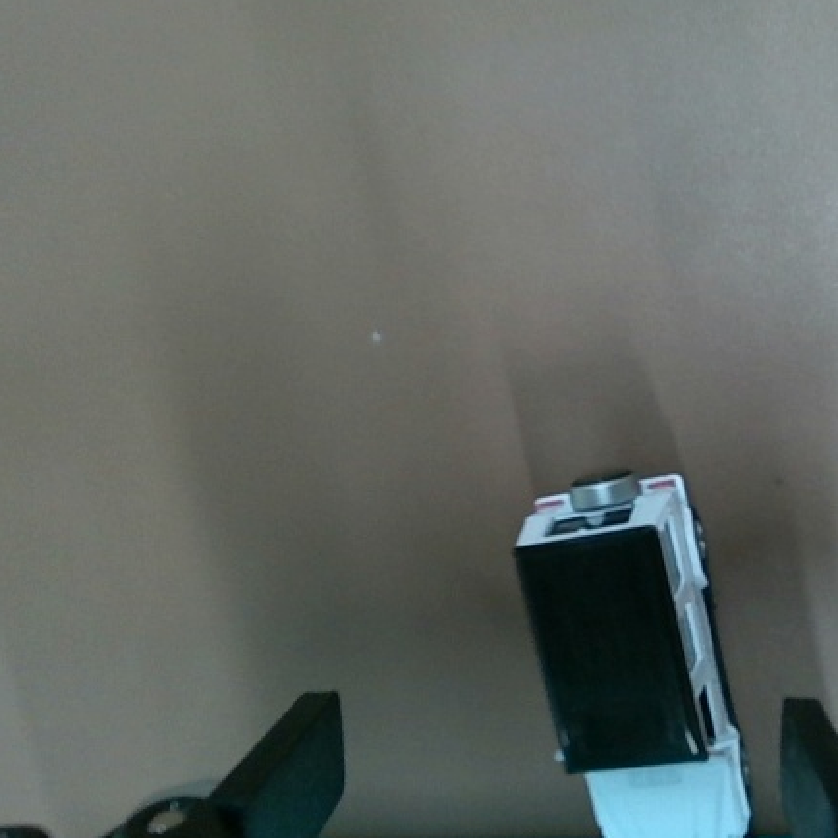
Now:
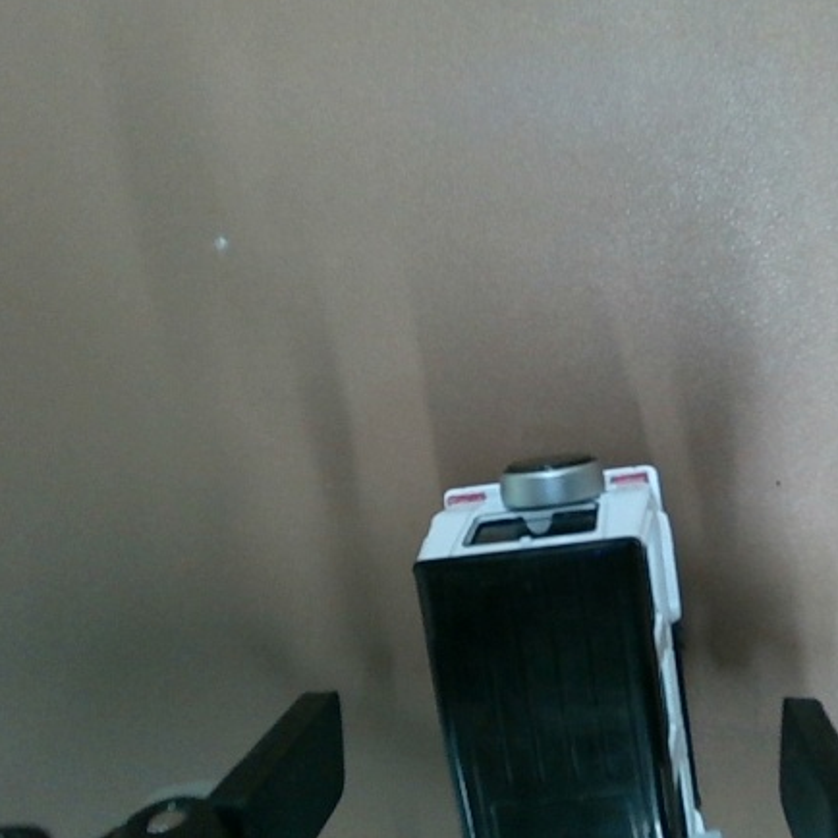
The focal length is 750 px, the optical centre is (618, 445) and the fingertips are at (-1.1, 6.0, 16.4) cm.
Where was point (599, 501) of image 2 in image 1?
[635, 502]
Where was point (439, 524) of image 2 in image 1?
[530, 522]
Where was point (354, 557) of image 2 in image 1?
[476, 540]
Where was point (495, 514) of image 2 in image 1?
[566, 514]
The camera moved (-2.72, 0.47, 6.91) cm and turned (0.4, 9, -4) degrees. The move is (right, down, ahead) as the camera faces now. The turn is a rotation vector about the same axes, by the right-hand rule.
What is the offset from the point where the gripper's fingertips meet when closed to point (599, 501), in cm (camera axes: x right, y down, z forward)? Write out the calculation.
Match in image 1: (635, 502)
Lens distortion: small
With the camera's turn undone = (635, 502) rotated by (-0.4, -9, 4) degrees = (512, 505)
Shift in x = 512 - 599 = -87 px
Pixels from centre = 512 - 618 = -106 px
Depth = (focal length * move right - pixels from centre * move ahead) / shift = (750 * (-2.72) - (-106) * 6.91) / (-87) = (-2040 - (-732.46)) / (-87) = -1307.54 / (-87) = 15.0 cm
Right of the camera = (x - centre x) * depth / focal length = (599 - 618) * 15.0 / 750 = -0.4 cm
Down from the camera = (y - centre y) * depth / focal length = (501 - 445) * 15.0 / 750 = 1.1 cm
Offset = (right, down, depth) - fingertips = (-0.4, 1.1, 15.0) - (-1.1, 6.0, 16.4) = (0.7, -4.9, -1.4) cm
Would the fingertips close on that exact spot? no
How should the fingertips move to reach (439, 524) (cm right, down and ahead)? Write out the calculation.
Match in image 1: (530, 522)
Lens distortion: small
With the camera's turn undone = (530, 522) rotated by (-0.4, -9, 4) degrees = (402, 519)
Shift in x = 402 - 439 = -37 px
Pixels from centre = 402 - 618 = -216 px
Depth = (focal length * move right - pixels from centre * move ahead) / shift = (750 * (-2.72) - (-216) * 6.91) / (-37) = (-2040 - (-1492.56)) / (-37) = -547.44 / (-37) = 14.8 cm
Right of the camera = (x - centre x) * depth / focal length = (439 - 618) * 14.8 / 750 = -3.5 cm
Down from the camera = (y - centre y) * depth / focal length = (524 - 445) * 14.8 / 750 = 1.6 cm
Offset = (right, down, depth) - fingertips = (-3.5, 1.6, 14.8) - (-1.1, 6.0, 16.4) = (-2.4, -4.4, -1.6) cm
Would the fingertips close on that exact spot? no
